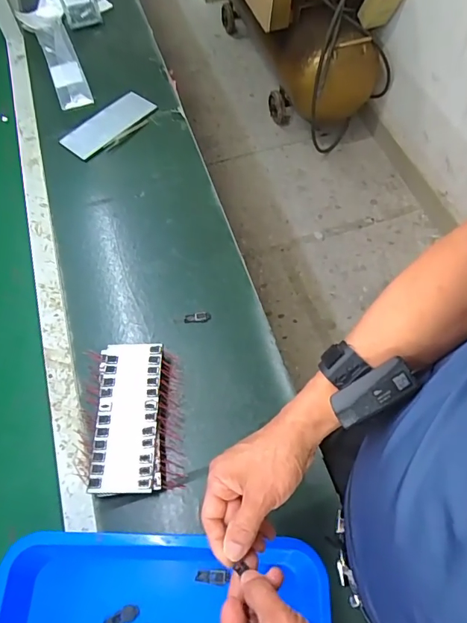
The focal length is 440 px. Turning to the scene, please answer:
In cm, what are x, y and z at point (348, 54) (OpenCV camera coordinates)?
(39.9, -88.9, 152.0)

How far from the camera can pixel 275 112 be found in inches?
73.74

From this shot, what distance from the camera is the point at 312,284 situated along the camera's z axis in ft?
5.11

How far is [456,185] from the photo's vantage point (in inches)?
62.44

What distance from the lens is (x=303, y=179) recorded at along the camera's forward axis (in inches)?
69.88

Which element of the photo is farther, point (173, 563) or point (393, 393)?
point (173, 563)

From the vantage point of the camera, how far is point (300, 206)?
1.73m

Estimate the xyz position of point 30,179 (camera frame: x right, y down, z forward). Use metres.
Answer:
(-0.381, -0.247, 0.824)

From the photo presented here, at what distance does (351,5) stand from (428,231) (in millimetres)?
883

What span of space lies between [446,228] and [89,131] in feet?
4.55

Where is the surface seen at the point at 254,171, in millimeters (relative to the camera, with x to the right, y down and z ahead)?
(82, -561, 1763)

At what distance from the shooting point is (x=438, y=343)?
0.38m

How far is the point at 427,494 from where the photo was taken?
277mm

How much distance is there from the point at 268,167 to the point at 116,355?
4.439ft

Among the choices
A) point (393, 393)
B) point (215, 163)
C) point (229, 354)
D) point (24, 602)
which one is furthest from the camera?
point (215, 163)

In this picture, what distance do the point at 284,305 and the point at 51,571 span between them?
1.12m

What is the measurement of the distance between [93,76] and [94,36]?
15.8cm

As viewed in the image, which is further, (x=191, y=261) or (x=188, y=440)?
(x=191, y=261)

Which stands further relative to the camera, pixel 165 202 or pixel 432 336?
pixel 165 202

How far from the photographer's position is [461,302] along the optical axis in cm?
36.7

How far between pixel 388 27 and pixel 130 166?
1.44 metres

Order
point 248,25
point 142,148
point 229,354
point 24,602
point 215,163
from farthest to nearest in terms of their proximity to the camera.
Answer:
1. point 248,25
2. point 215,163
3. point 142,148
4. point 229,354
5. point 24,602

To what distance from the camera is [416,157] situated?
1.72m
